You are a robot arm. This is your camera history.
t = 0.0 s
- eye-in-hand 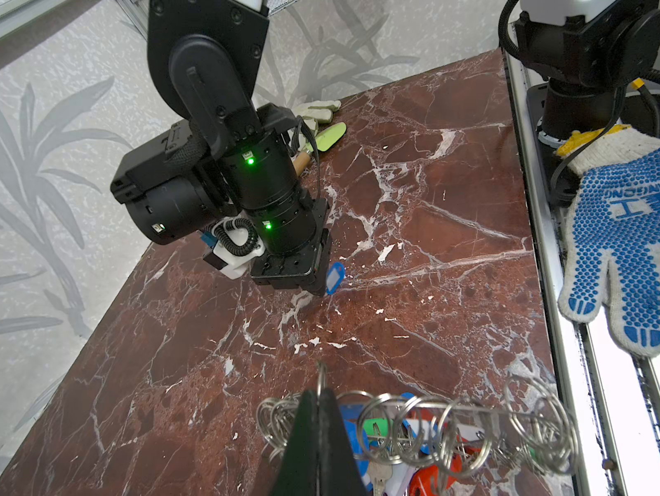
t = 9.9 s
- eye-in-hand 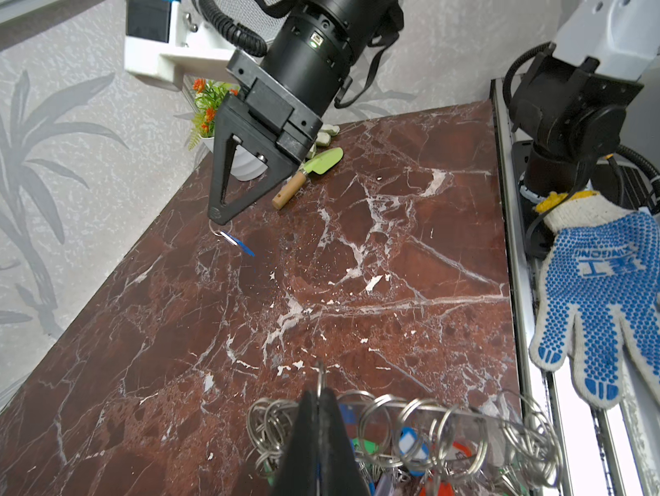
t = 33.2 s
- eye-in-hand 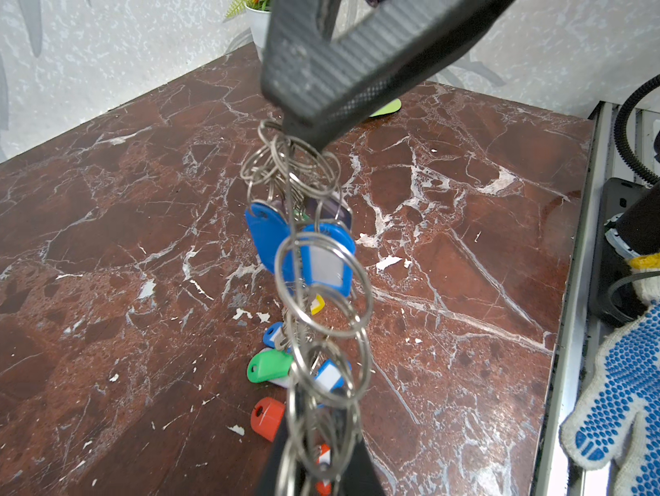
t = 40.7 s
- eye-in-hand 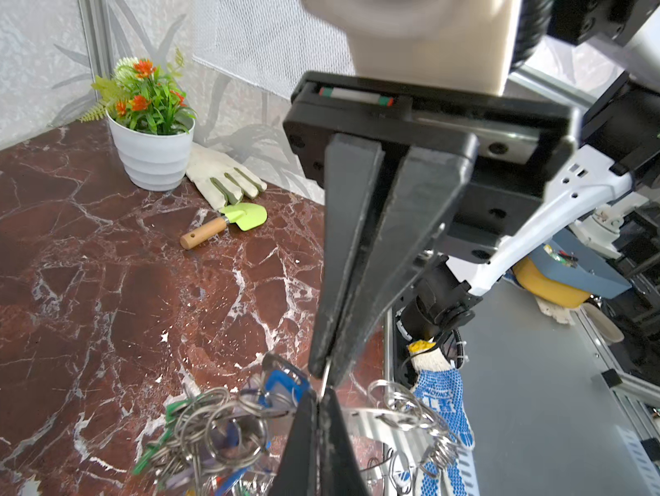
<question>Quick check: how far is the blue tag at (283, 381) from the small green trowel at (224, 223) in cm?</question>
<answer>42.5</answer>
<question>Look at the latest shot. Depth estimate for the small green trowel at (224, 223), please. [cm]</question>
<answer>49.1</answer>
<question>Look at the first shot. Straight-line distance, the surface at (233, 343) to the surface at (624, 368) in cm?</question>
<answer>38.6</answer>
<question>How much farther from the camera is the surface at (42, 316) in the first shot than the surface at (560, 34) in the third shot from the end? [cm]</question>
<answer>22.3</answer>
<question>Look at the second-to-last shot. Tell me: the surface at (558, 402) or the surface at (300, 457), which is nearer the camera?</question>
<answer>surface at (300, 457)</answer>
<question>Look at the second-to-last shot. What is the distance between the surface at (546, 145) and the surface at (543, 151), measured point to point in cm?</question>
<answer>2.1</answer>
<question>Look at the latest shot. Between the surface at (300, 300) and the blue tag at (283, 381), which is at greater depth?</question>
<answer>surface at (300, 300)</answer>
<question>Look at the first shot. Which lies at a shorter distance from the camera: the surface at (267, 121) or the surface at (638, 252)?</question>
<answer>surface at (267, 121)</answer>
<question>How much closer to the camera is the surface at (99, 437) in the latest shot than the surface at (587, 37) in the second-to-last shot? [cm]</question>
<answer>17.3</answer>
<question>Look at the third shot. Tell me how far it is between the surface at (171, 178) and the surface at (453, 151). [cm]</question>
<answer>39.6</answer>
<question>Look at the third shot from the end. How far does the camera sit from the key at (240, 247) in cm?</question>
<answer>49.3</answer>
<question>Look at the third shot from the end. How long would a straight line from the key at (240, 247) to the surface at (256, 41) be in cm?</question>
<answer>35.1</answer>
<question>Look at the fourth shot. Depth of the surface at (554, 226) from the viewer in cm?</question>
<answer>33.6</answer>
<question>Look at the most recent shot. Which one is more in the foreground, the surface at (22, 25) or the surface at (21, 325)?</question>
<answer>surface at (21, 325)</answer>
